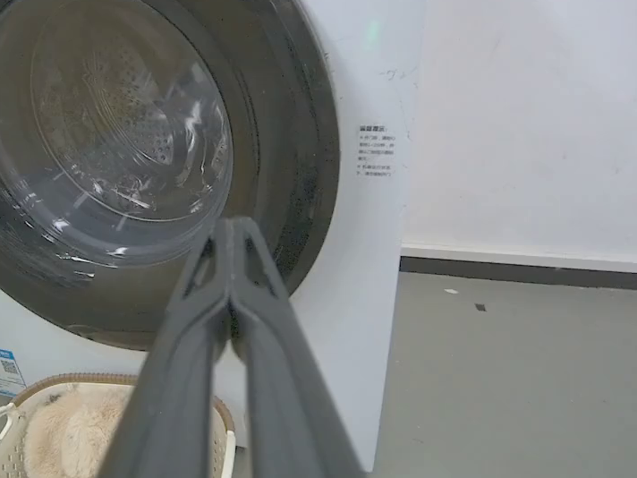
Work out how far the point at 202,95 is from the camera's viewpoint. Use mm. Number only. 417
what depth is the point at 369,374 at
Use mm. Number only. 530
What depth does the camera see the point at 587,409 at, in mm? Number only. 773
